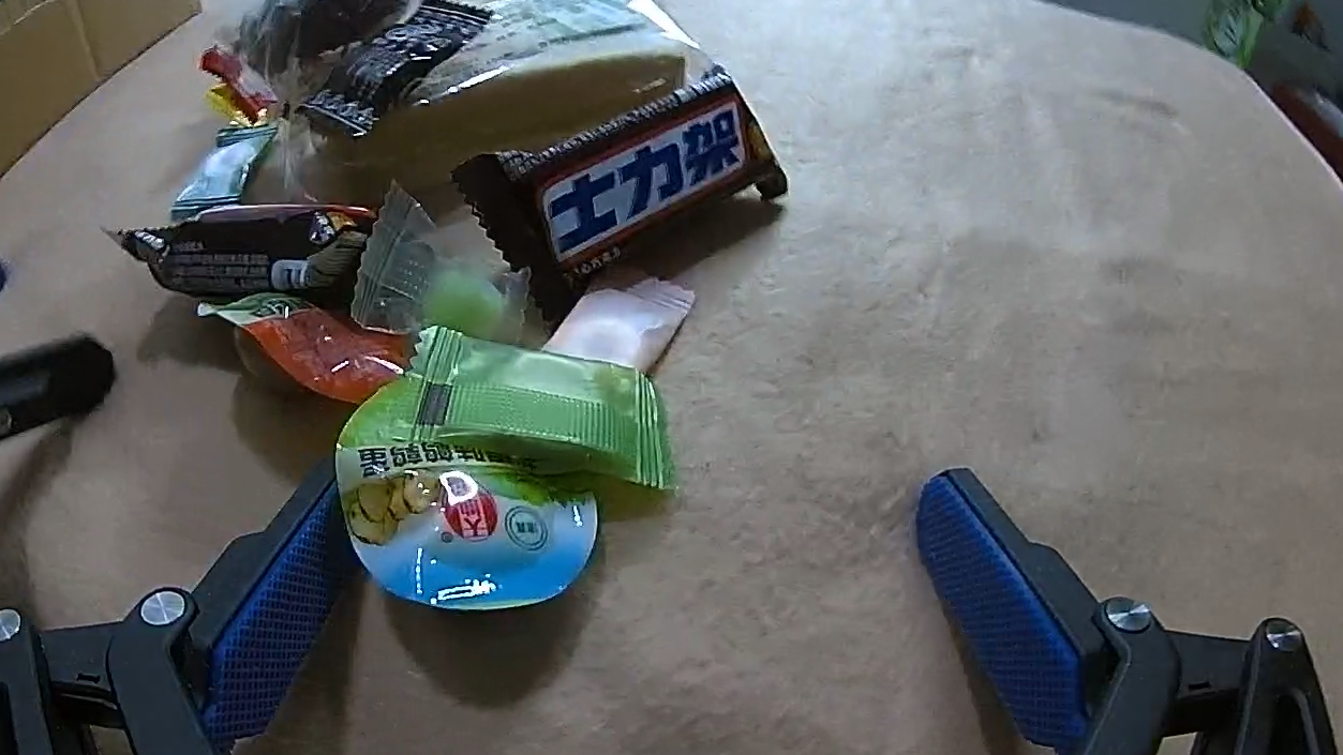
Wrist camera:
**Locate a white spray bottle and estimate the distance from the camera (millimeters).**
No white spray bottle in view

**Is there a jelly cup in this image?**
Yes

